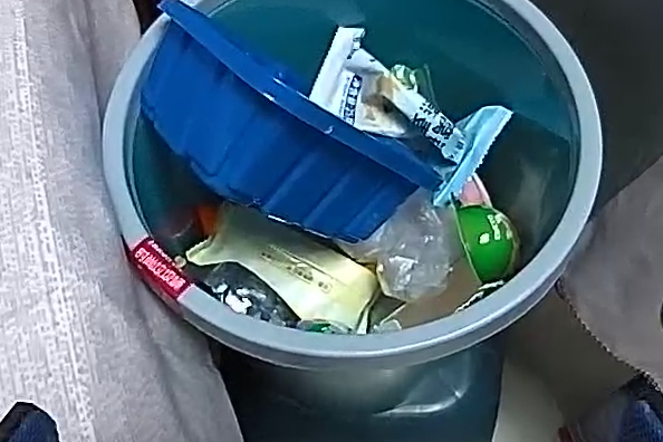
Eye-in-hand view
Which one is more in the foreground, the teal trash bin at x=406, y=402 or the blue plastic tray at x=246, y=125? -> Should be the blue plastic tray.
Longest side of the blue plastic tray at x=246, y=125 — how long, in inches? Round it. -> Somewhere around 5 in.
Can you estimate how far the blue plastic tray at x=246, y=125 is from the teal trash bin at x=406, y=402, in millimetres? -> Approximately 299 mm.
